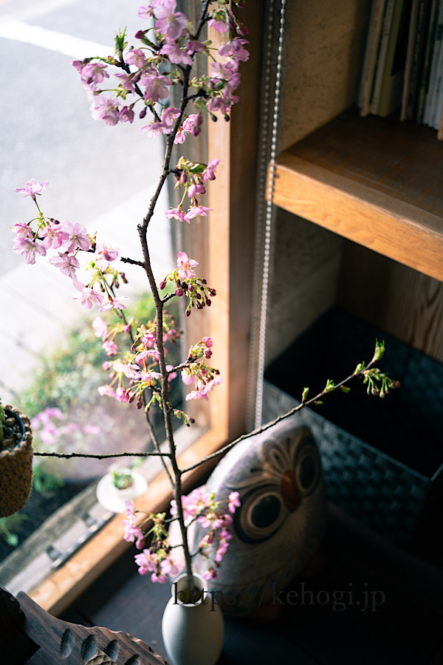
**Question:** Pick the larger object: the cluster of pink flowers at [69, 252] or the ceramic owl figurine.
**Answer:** the ceramic owl figurine

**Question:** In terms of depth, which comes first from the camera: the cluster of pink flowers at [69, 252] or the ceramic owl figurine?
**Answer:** the cluster of pink flowers

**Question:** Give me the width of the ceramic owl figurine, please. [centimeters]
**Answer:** 16.7 centimetres

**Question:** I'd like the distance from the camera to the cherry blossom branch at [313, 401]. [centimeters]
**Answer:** 100.6 centimetres

